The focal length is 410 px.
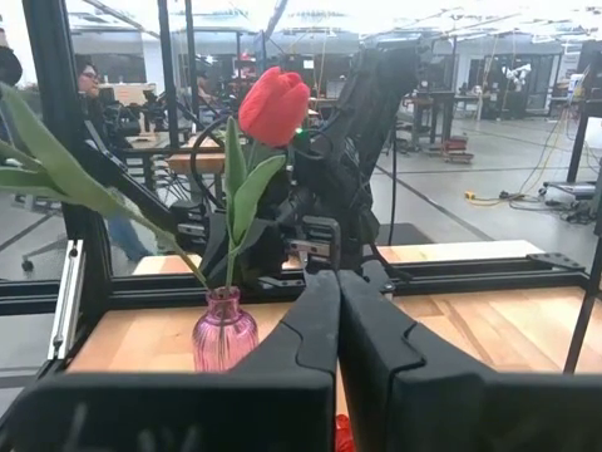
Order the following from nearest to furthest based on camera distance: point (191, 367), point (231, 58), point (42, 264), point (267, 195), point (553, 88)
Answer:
point (267, 195)
point (191, 367)
point (42, 264)
point (231, 58)
point (553, 88)

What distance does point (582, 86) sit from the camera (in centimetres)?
337.4

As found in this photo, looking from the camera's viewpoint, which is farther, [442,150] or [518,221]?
[442,150]

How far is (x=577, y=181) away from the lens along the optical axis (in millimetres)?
3689

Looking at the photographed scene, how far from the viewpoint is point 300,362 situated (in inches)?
2.38

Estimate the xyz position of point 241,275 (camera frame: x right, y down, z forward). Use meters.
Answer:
(-0.053, 0.044, 0.359)

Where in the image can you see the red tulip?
(275,106)

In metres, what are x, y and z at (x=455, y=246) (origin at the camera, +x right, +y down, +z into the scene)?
(0.291, 0.039, 0.765)

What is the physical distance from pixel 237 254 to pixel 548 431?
32.2 cm

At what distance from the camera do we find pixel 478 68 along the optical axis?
466.3cm

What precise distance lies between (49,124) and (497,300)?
2.093 ft

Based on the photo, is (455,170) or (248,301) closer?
(248,301)

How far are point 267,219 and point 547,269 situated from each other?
19.80 inches

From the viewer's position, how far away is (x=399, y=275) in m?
0.623

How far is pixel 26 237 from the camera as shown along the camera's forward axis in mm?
3044

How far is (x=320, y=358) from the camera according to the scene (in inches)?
2.43

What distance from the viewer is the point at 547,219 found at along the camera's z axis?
3.290 meters

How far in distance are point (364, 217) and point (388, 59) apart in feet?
0.682
